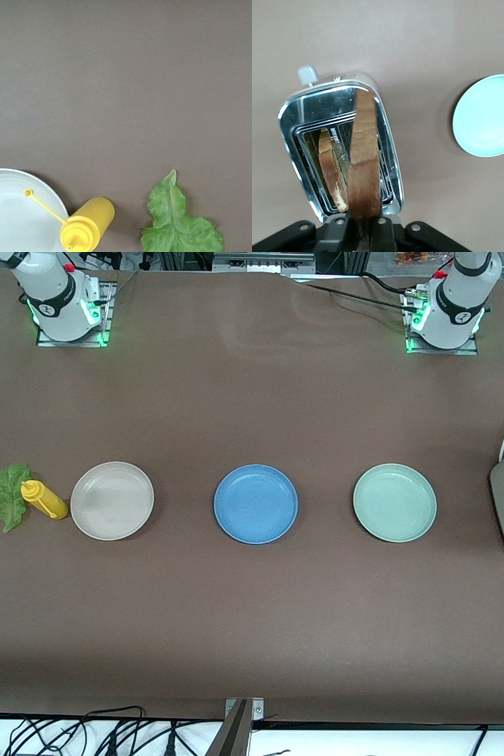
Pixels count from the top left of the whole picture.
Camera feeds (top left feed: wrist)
The yellow squeeze bottle at (85, 226) sits 17.1 in from the camera.
The green lettuce leaf at (182, 238) is at a depth of 21.8 in.
The direct distance between the spot at (47, 207) and the green lettuce leaf at (182, 238) works out to 8.2 in.
From the spot at (135, 128) to the yellow squeeze bottle at (85, 226) it is 7.6 in.
The spot at (61, 235) and the spot at (16, 55) are 11.6 in apart.
